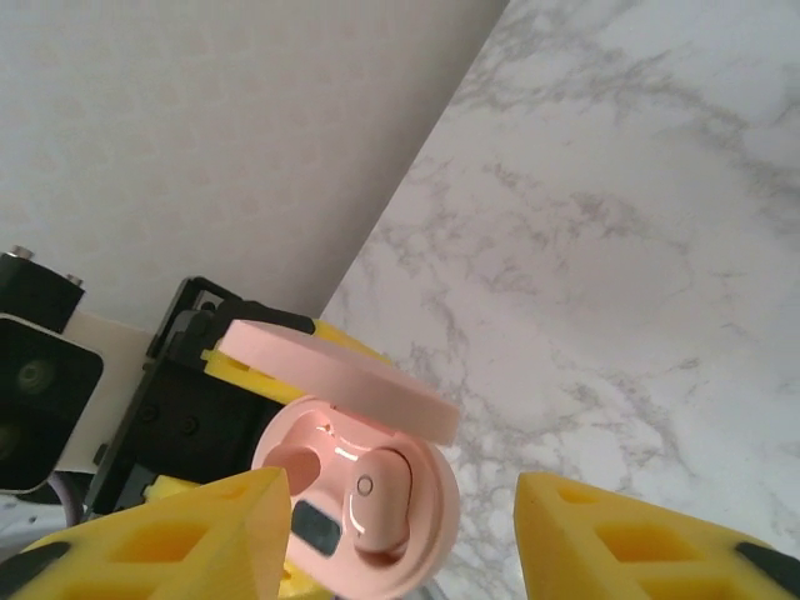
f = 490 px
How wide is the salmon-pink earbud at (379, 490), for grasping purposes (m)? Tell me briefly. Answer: The salmon-pink earbud at (379, 490) measures 0.014 m across.
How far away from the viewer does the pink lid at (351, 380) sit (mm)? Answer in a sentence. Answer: From where the picture was taken, the pink lid at (351, 380) is about 89 mm away.
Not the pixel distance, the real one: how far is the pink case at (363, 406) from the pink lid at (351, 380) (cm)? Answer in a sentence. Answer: The direct distance between the pink case at (363, 406) and the pink lid at (351, 380) works out to 0.5 cm.
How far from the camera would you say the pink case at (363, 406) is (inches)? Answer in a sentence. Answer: Looking through the camera, the pink case at (363, 406) is about 3.5 in away.
